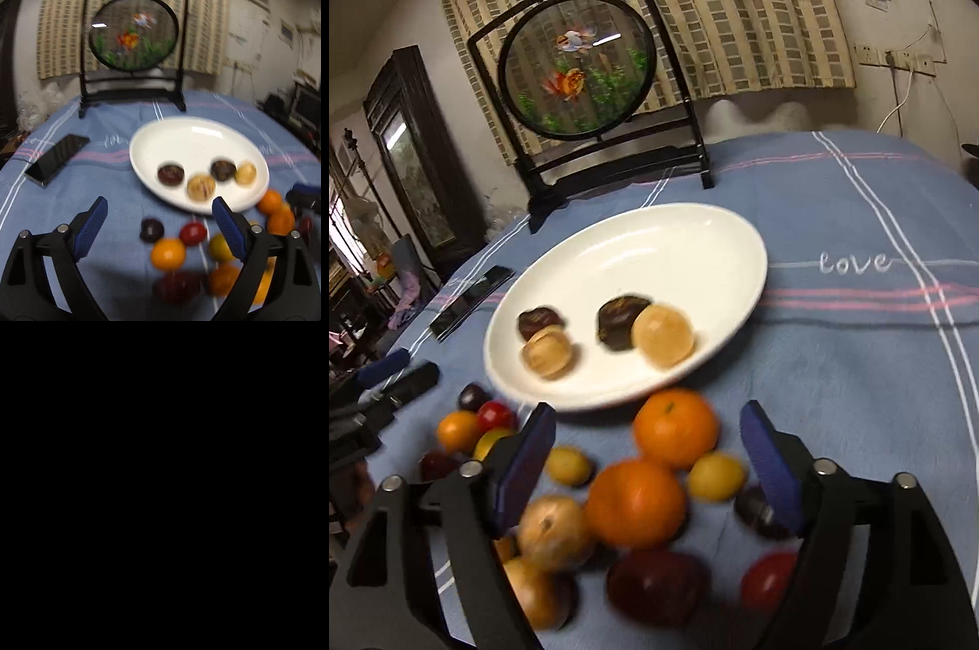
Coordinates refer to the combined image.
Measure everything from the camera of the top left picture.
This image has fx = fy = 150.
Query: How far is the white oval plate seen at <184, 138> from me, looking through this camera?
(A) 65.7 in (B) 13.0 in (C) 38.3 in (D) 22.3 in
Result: (B)
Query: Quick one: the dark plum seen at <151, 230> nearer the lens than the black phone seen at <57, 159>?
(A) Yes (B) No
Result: (A)
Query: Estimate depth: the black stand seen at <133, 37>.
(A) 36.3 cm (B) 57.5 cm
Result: (A)
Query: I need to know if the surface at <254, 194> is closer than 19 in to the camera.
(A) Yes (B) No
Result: (A)
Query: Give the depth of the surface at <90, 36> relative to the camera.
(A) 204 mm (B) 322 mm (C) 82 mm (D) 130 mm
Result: (B)
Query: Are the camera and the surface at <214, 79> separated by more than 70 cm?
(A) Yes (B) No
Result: (A)
